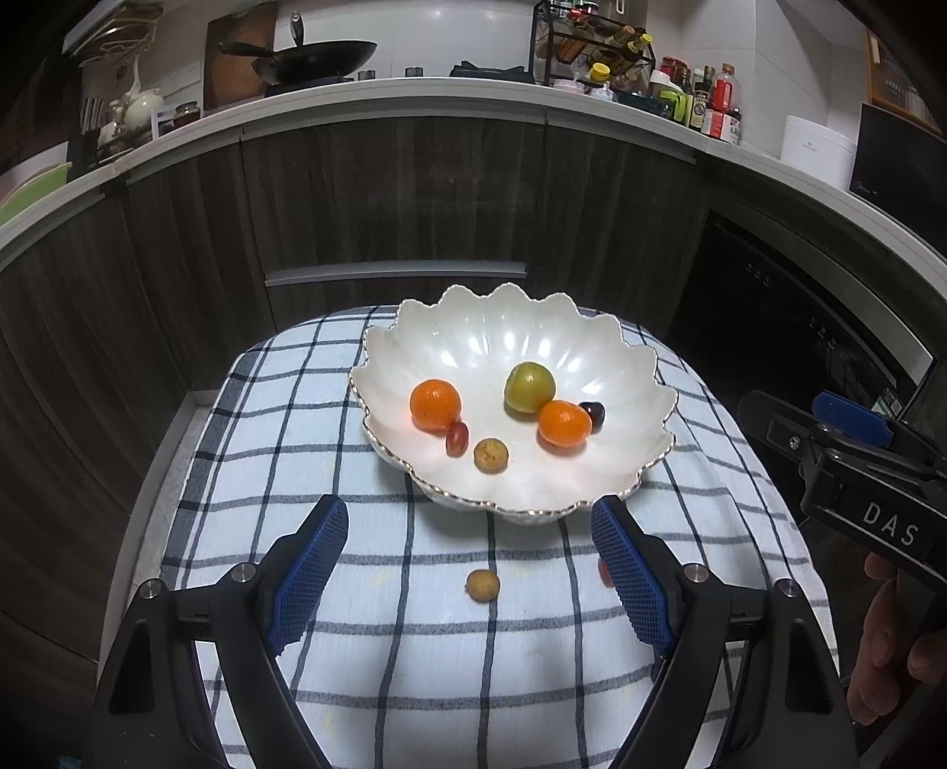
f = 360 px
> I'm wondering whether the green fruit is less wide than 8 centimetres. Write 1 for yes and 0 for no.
1
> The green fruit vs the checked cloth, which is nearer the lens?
The checked cloth is closer.
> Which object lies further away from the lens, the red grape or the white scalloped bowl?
Probably the white scalloped bowl.
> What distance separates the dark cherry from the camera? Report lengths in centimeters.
I'd estimate 32.0 centimetres.
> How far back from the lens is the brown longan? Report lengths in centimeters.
I'd say 28.3 centimetres.
